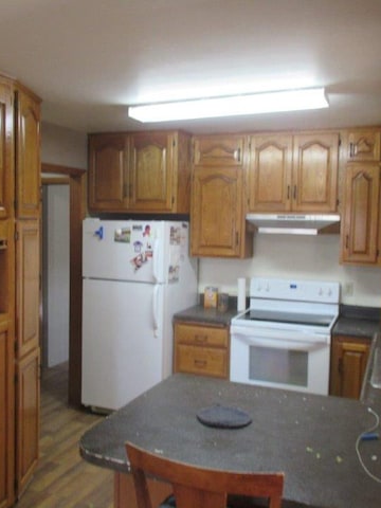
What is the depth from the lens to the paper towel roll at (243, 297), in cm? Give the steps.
Edge pixels: (242, 277), (242, 312)
Actual span parallel to the image plane ~ 29.6 cm
Apparent span = 312 - 277 = 35 px
Focal length ~ 490 px
Distance = focal length * actual span / apparent span = 490 * 29.6 / 35 = 414.4 cm
